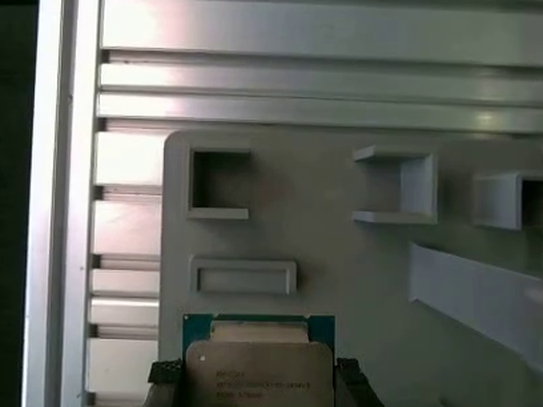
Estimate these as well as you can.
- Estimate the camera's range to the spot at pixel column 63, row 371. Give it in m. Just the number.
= 0.300
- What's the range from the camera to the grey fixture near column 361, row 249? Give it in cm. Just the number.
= 30.6
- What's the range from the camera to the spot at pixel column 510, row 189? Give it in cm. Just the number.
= 27.6
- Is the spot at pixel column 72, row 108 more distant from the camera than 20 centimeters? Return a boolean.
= true
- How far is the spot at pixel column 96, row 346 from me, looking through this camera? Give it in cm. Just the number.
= 30.1
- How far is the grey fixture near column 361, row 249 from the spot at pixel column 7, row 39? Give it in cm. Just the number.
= 108.2
